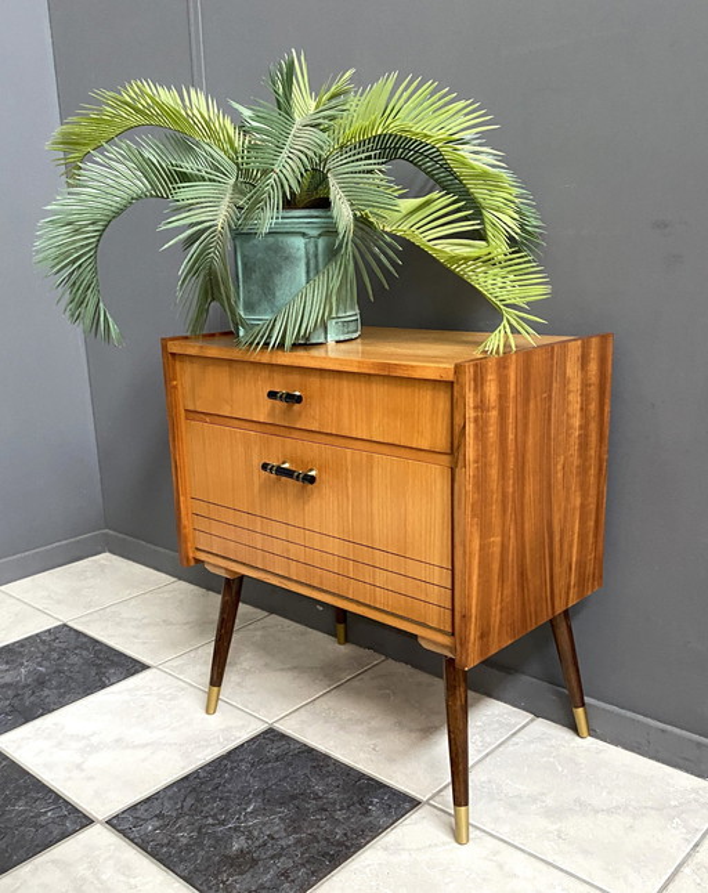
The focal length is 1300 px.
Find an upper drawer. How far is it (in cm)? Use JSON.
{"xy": [322, 401], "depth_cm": 180.1}
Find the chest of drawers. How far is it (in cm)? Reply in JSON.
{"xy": [400, 487], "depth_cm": 174.0}
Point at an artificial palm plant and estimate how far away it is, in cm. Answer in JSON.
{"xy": [293, 176], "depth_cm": 174.3}
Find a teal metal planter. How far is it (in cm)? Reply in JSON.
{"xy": [289, 271], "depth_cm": 186.6}
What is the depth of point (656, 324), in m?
1.859
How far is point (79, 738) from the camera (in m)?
2.076
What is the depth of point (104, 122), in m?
1.885
